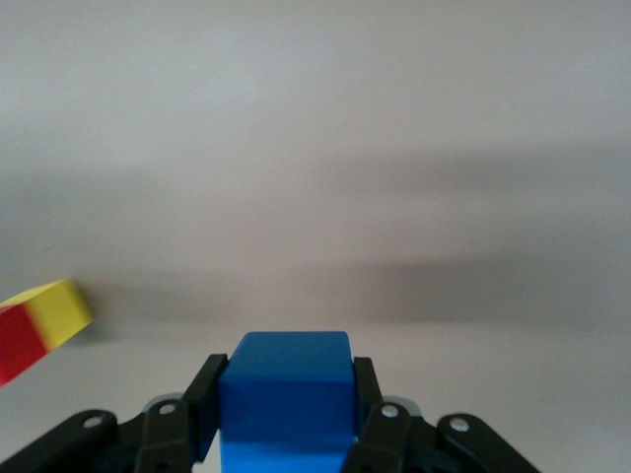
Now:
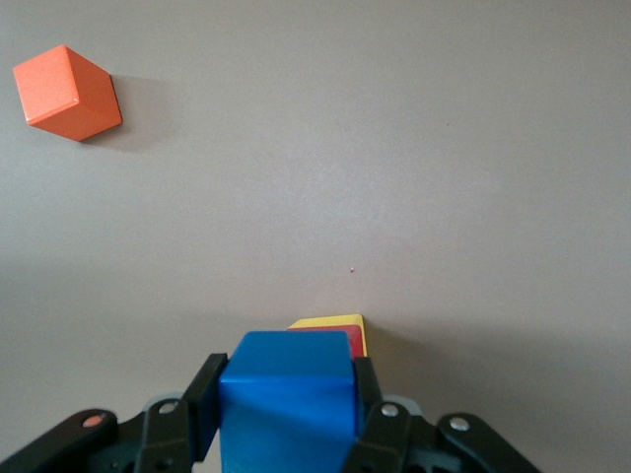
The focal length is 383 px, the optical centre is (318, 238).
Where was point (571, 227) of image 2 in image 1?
[193, 193]
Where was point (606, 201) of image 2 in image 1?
[212, 168]
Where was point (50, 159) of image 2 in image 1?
out of view
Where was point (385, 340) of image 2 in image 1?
[94, 298]
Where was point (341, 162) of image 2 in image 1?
[8, 164]
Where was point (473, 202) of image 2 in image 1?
[118, 184]
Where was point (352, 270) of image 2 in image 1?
[54, 250]
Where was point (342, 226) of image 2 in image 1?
[31, 218]
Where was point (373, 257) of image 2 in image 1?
[62, 239]
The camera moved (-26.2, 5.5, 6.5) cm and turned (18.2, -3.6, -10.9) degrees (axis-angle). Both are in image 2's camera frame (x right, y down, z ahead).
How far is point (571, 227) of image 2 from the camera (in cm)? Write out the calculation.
In image 1: (193, 193)
Lens distortion: small
With the camera's turn undone = (193, 193) rotated by (-18.2, 3.6, 10.9) degrees = (218, 294)
Disparity in x = 218 - 571 = -353 px
Pixels from centre = 218 - 318 = -100 px
Depth = (focal length × move right - pixels from centre × move ahead) / disparity = (383 × (-26.2) - (-100) × 6.5) / (-353) = (-10034.6 - (-650)) / (-353) = -9384.6 / (-353) = 26.6 cm
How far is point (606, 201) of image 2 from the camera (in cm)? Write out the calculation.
In image 1: (212, 168)
Lens distortion: small
With the camera's turn undone = (212, 168) rotated by (-18.2, 3.6, 10.9) degrees = (242, 274)
Disparity in x = 242 - 606 = -364 px
Pixels from centre = 242 - 318 = -76 px
Depth = (focal length × move right - pixels from centre × move ahead) / disparity = (383 × (-26.2) - (-76) × 6.5) / (-364) = (-10034.6 - (-494)) / (-364) = -9540.6 / (-364) = 26.2 cm
